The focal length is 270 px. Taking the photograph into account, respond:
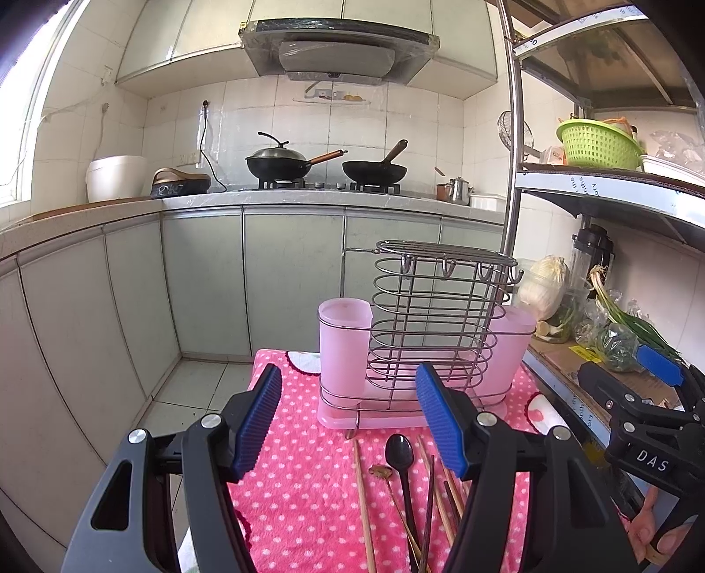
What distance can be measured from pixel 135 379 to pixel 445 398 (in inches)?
42.19

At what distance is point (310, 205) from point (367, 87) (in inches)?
38.87

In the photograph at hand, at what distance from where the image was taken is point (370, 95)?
128.7cm

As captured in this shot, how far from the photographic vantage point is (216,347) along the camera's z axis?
1.146 m

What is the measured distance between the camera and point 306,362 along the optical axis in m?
0.458

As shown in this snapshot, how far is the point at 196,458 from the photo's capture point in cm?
5.6

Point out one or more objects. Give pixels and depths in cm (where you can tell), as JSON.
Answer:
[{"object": "pink polka-dot cloth", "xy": [308, 485], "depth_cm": 24.7}, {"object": "black spoon", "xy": [398, 449], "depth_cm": 29.4}, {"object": "thin gold spoon", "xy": [382, 473], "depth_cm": 26.7}, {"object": "pink utensil holder", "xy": [422, 352]}]

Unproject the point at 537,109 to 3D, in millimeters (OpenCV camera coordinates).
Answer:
(808, -813, 745)

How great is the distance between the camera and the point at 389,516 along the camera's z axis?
0.704 feet

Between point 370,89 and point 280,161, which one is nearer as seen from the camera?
point 280,161

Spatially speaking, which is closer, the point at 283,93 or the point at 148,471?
the point at 148,471

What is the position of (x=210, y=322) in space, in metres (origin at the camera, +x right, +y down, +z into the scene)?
(-0.619, 0.107, 1.094)

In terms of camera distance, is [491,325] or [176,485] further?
[176,485]

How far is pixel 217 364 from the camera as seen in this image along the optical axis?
118.1 cm

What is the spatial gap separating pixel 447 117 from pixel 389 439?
1786mm

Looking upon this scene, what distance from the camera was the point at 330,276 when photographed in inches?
42.54

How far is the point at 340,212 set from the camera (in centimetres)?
99.4

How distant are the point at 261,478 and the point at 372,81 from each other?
1.803 metres
